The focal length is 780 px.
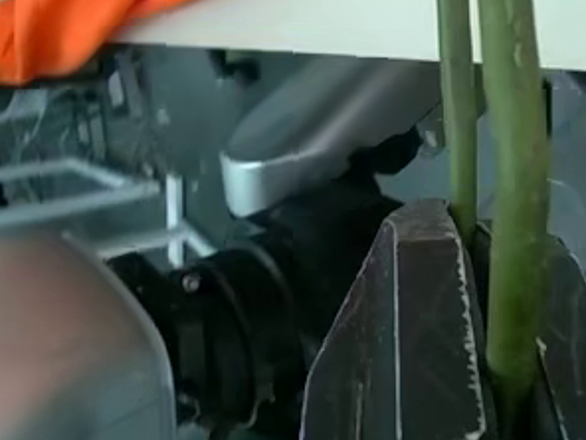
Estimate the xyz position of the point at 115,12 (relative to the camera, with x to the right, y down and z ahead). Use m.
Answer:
(-0.065, -0.077, 0.298)

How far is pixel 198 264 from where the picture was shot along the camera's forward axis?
0.368m

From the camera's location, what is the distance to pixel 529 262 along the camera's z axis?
0.062m

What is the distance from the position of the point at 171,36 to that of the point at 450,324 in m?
0.252

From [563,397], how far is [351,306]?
0.84 inches

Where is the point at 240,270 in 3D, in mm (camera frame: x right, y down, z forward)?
(-23, 22, 361)

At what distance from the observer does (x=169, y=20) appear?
0.297m

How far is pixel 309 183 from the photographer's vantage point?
446 millimetres

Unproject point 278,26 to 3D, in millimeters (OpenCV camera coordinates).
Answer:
(-4, -59, 241)

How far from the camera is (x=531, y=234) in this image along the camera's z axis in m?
0.062

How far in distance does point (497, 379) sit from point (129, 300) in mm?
240

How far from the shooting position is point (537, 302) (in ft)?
0.207

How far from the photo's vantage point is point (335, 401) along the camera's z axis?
0.064 m

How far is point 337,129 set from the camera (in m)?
0.450

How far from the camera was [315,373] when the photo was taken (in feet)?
0.224
